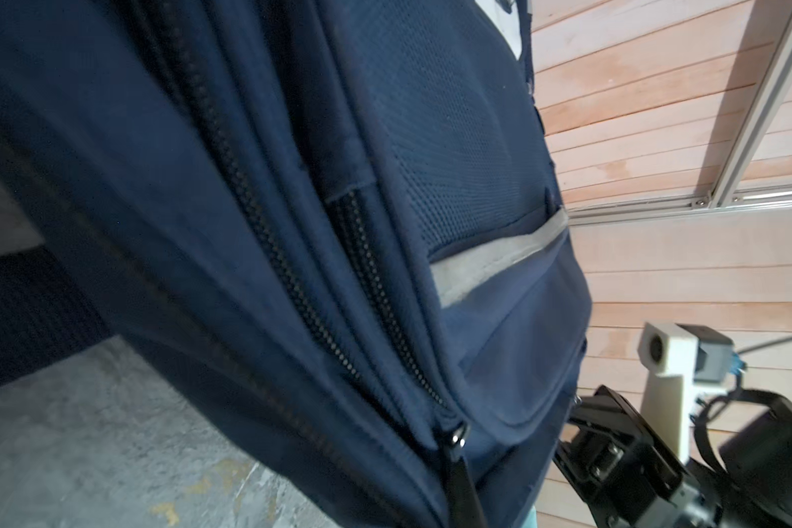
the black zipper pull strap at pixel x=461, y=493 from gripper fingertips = 0.8 inches
